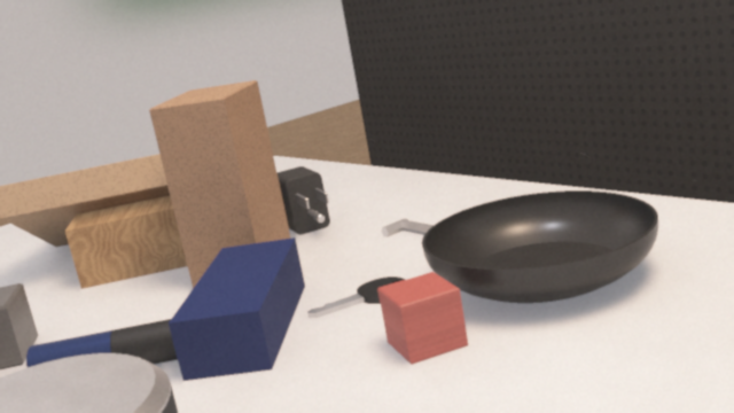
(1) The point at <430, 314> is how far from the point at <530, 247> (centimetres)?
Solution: Approximately 11cm
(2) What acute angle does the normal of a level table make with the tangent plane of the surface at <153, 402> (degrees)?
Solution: Approximately 46 deg
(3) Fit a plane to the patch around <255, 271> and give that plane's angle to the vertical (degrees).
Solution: Approximately 90 deg
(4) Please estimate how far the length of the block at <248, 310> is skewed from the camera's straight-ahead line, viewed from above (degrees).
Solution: Approximately 8 deg
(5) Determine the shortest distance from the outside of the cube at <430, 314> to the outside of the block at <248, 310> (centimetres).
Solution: Approximately 5cm
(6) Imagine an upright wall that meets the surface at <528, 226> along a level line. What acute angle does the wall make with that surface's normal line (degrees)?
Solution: Approximately 44 deg
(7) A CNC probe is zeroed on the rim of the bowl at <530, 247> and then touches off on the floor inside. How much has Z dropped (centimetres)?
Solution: Approximately 2cm
